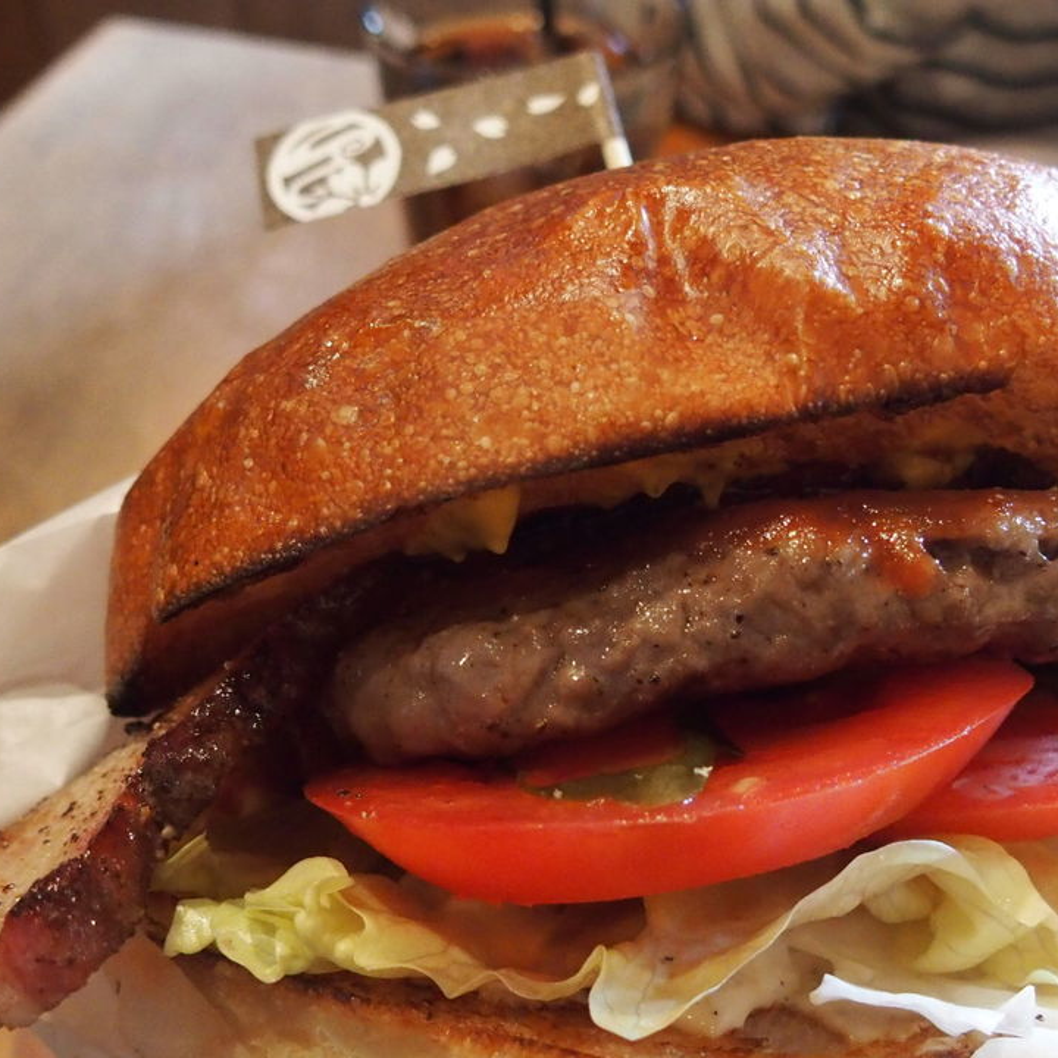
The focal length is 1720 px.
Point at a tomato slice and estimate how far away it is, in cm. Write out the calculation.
Position in the image: (706, 835)
Edge pixels: (373, 845), (1027, 688)
Span in pixels = √((1027 − 373)² + (845 − 688)²) = 673 px
Real span ≈ 6.5 cm
Distance = focal length × real span / span in pixels = 1720 × 6.5 / 673 = 16.6 cm
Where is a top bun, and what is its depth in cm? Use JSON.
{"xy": [691, 375], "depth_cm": 15.5}
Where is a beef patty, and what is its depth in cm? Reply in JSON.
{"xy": [792, 609], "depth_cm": 16.2}
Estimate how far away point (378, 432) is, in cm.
15.7
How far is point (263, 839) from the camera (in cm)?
18.6
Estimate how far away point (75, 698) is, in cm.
21.3
